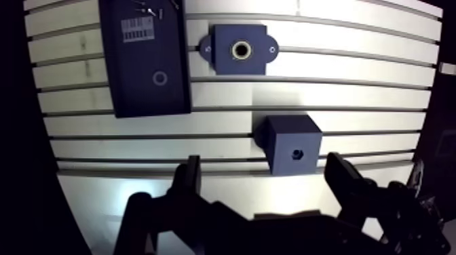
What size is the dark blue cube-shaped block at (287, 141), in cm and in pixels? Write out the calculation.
Real size ≈ 9.8 cm
Endpoints: (287, 115), (287, 175)
Size in pixels = 175 - 115 = 60 px
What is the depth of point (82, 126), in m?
0.436
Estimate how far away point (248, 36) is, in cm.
35.3
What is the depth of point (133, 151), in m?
0.460
